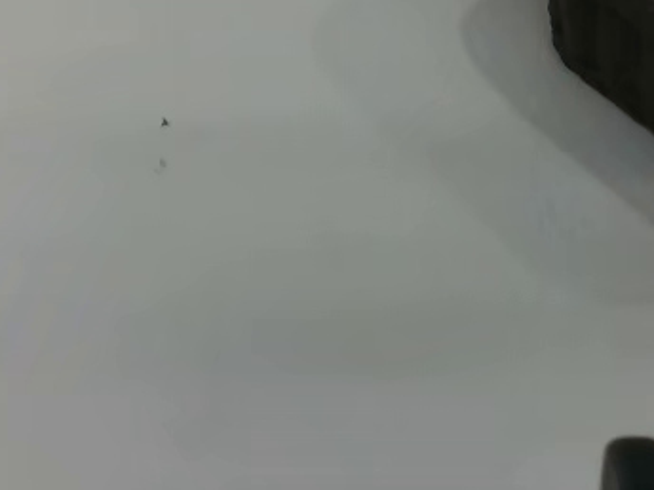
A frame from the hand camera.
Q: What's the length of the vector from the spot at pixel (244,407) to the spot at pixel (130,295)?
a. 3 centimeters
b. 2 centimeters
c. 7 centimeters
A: c. 7 centimeters
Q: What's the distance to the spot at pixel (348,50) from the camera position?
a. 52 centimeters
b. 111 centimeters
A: a. 52 centimeters
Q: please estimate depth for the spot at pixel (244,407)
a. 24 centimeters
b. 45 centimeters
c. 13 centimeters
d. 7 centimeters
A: b. 45 centimeters
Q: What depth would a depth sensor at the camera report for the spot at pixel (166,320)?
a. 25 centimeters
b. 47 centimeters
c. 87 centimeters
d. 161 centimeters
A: b. 47 centimeters
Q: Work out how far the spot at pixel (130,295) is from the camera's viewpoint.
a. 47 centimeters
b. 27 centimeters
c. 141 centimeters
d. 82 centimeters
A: a. 47 centimeters
